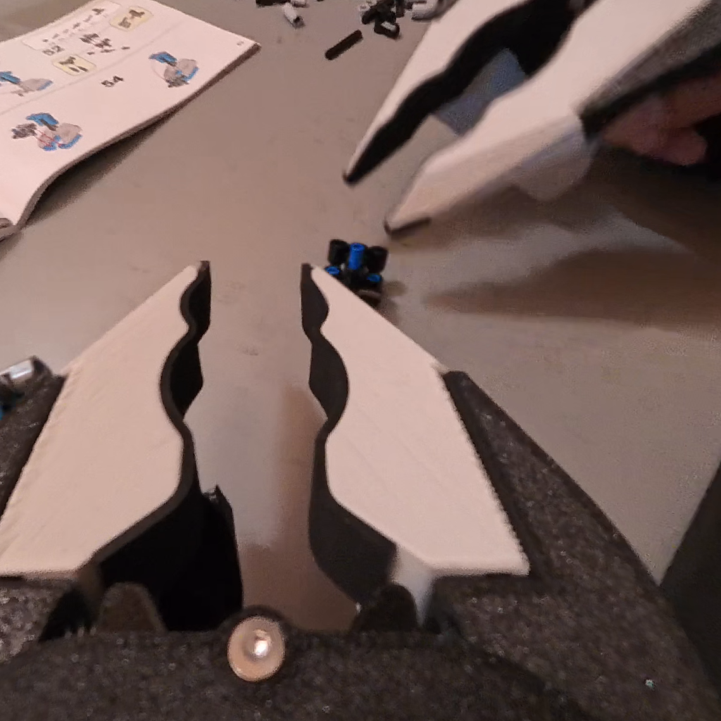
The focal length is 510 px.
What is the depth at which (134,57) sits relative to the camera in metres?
0.27

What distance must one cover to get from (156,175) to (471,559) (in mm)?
232

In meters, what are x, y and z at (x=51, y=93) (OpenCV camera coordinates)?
(-0.169, -0.147, 0.240)

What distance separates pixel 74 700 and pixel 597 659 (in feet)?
0.18

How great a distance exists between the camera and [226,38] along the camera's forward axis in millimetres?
286

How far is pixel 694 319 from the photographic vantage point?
0.23m

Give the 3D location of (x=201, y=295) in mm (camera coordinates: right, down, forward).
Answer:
(-39, -16, 117)

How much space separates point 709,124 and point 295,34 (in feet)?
0.72

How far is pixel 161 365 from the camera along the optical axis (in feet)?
0.29

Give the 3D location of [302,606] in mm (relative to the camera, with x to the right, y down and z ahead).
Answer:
(-20, 73, 161)

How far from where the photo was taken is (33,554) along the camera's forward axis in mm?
59

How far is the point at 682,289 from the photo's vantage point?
23.6 cm

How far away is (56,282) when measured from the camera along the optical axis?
19.9 centimetres

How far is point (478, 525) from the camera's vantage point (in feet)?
0.24

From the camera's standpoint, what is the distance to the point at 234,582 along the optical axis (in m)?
0.16
